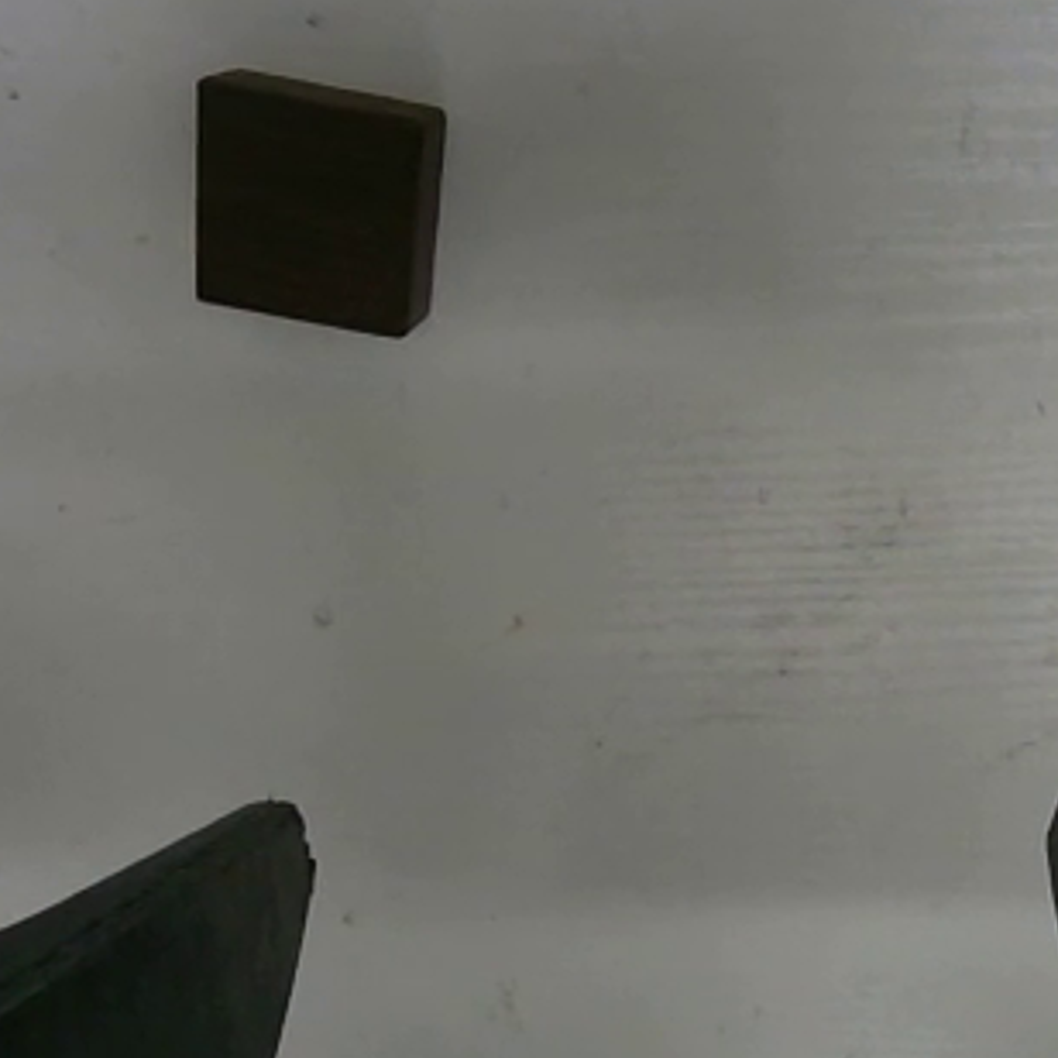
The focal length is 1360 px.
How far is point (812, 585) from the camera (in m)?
0.22
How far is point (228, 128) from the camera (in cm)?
17.5
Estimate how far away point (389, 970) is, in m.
0.26
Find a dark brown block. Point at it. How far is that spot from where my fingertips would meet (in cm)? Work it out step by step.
Where the fingertips would meet: at (677, 824), depth ≈ 14.9 cm
Dark brown block: at (321, 200), depth ≈ 17.9 cm
Ahead = object depth − fingertip depth = 17.9 − 14.9 = 3.0 cm
Right of the fingertips ≈ -4.8 cm
Down from the fingertips ≈ -7.9 cm
Straight-line distance = √(ahead² + right² + down²) = √(3.0² + (-4.8)² + (-7.9)²) = 9.7 cm
